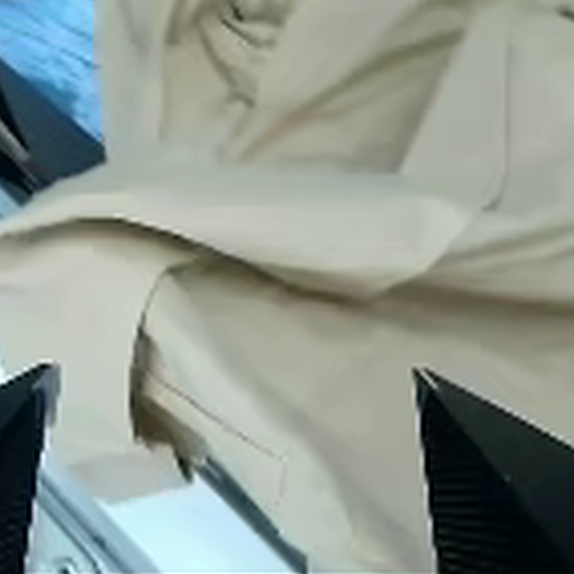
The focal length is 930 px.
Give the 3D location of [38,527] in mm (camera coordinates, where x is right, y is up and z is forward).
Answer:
(-164, -159, 604)

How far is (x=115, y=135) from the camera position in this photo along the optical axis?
0.58 meters

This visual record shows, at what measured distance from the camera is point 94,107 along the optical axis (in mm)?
612

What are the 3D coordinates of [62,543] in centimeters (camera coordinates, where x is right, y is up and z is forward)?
(-14.7, -16.8, 59.7)

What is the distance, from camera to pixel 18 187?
2.027 ft

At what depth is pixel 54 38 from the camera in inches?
24.75

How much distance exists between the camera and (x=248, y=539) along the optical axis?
1.801ft

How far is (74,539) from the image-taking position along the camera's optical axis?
1.952 feet

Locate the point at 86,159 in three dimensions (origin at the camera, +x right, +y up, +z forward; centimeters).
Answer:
(-13.3, 8.5, 60.9)

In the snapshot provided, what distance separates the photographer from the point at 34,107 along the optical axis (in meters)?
0.63

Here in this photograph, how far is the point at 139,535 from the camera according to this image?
1.893 feet

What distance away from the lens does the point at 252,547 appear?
1.796 ft
